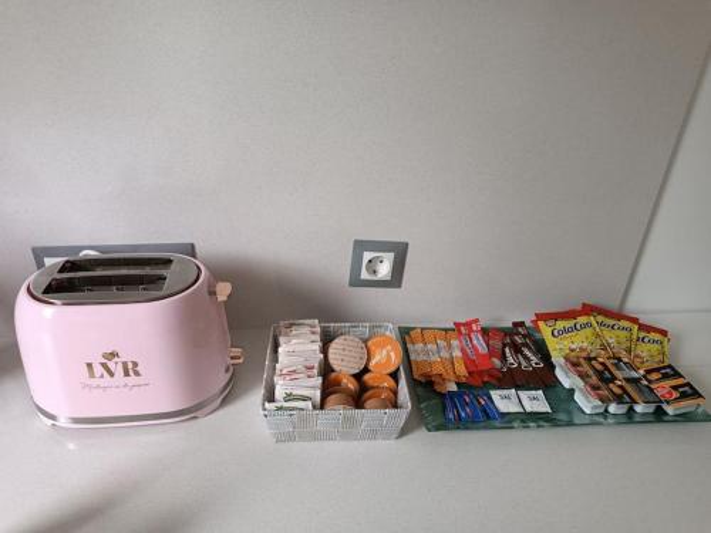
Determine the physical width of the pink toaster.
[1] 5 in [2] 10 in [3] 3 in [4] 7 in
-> 2
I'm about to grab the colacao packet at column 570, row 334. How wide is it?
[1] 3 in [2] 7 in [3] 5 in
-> 1
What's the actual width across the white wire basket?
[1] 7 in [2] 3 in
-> 1
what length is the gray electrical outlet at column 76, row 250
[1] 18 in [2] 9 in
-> 2
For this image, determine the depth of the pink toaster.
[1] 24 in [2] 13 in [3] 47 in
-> 1
